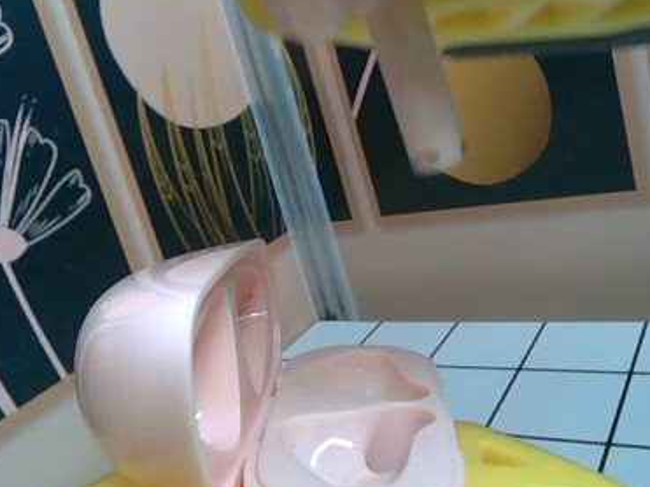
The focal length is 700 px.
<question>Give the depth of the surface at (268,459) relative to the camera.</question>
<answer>65 mm.</answer>
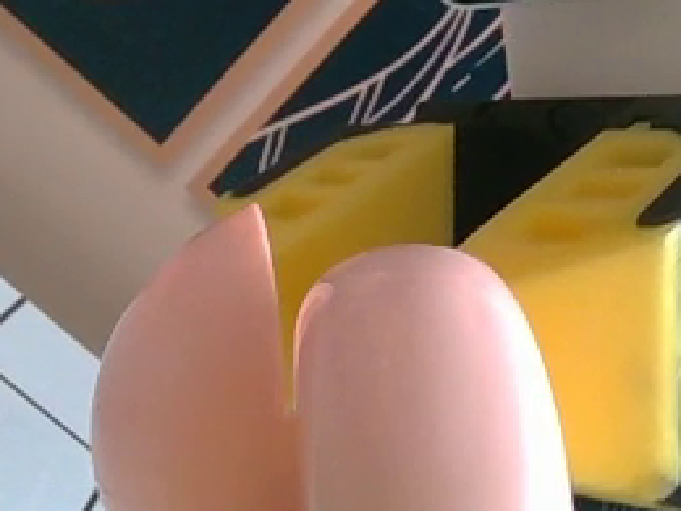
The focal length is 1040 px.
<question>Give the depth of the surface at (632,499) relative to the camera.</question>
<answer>123 mm.</answer>
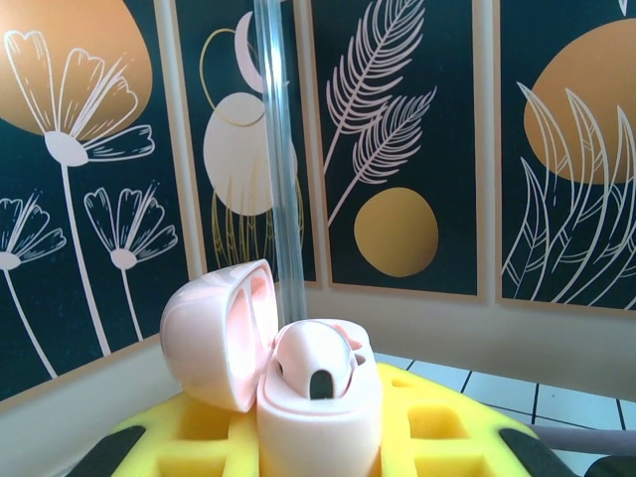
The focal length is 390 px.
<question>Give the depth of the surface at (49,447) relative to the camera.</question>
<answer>508 mm.</answer>
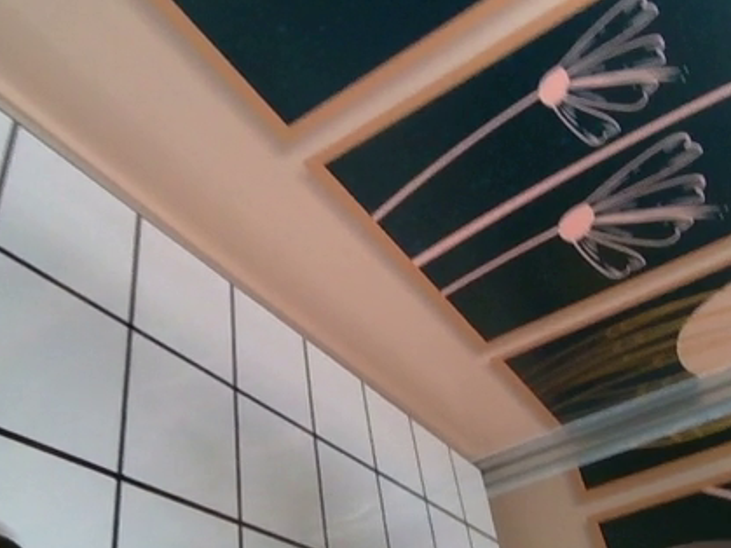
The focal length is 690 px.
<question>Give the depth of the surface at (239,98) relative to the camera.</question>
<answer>467 mm.</answer>
